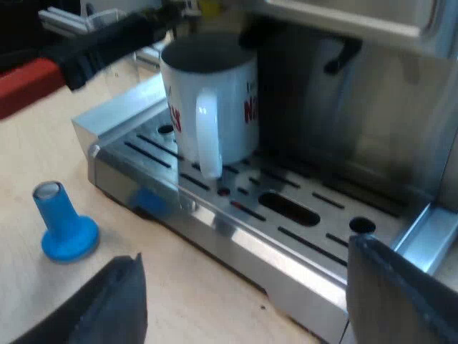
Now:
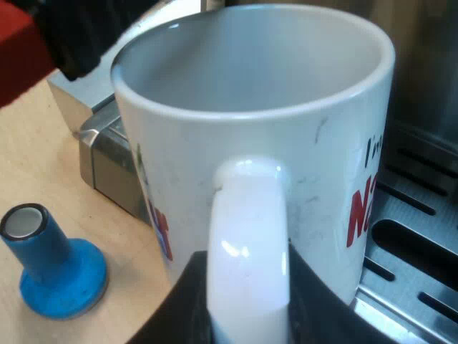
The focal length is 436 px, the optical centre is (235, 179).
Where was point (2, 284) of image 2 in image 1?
[30, 244]
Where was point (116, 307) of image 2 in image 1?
[102, 257]
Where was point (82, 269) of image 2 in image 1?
[82, 231]
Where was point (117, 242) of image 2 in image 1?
[107, 221]
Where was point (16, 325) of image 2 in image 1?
[37, 266]
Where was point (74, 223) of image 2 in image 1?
[81, 210]
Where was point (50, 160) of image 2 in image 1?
[69, 173]
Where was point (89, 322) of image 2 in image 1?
[84, 265]
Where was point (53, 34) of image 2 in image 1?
[66, 70]
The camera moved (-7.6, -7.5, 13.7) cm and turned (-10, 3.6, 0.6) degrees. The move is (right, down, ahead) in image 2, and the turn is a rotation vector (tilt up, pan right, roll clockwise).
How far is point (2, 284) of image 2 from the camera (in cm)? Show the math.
Match in image 1: (30, 244)
Lens distortion: small
Without the rotation = (30, 244) rotated by (10, -3.6, -0.6) degrees = (-2, 171)
Shift in y = 171 - 284 = -113 px
Pixels from centre = 171 - 179 = -8 px
Depth = (focal length * move down - pixels from centre * move ahead) / shift = (436 * (-7.5) - (-8) * 13.7) / (-113) = (-3270 - (-109.6)) / (-113) = -3160.4 / (-113) = 28.0 cm
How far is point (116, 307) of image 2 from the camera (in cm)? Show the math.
Match in image 1: (102, 257)
Lens distortion: small
Without the rotation = (102, 257) rotated by (10, -3.6, -0.6) degrees = (74, 182)
Shift in y = 182 - 307 = -125 px
Pixels from centre = 182 - 179 = 3 px
Depth = (focal length * move down - pixels from centre * move ahead) / shift = (436 * (-7.5) - 3 * 13.7) / (-125) = (-3270 - 41.1) / (-125) = -3311.1 / (-125) = 26.5 cm
